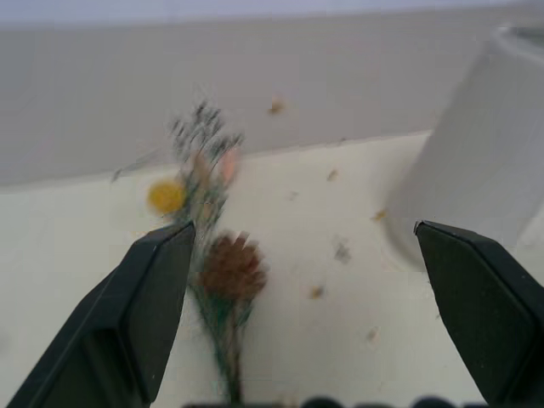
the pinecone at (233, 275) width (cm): 4
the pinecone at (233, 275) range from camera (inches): 8
